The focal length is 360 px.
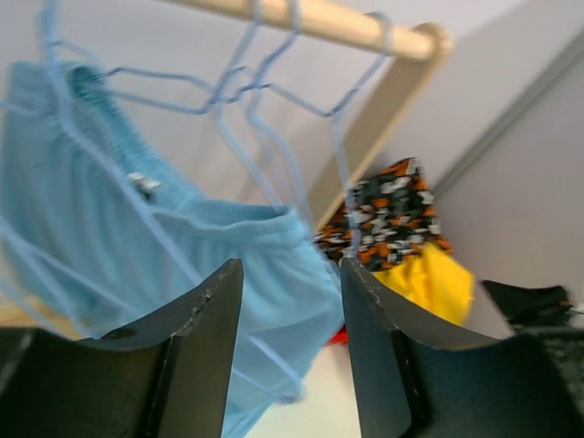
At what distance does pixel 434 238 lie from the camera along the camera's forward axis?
86.1 centimetres

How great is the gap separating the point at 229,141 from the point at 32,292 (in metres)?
0.414

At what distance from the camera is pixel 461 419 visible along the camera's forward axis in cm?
4.9

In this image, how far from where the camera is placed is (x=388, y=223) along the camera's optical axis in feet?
2.685

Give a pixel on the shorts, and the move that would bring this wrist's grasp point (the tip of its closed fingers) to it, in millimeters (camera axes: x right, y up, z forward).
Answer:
(109, 228), offset (-191, 8, 219)

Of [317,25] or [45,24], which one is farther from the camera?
[45,24]

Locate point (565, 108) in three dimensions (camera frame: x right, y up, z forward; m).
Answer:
(0.617, 0.252, 0.800)

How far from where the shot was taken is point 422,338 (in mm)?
67

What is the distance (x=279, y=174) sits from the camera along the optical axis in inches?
32.17

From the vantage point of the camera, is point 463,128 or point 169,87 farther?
point 463,128

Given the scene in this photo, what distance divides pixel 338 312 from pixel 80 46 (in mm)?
489

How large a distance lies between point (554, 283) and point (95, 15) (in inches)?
39.97

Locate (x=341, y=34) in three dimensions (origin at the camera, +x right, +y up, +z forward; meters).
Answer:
(0.040, 0.158, 0.303)

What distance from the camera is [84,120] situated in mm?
312

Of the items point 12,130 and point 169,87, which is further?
point 169,87

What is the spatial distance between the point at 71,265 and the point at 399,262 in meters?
0.585

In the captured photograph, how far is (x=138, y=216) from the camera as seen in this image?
1.109 ft

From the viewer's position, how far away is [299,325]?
0.353m
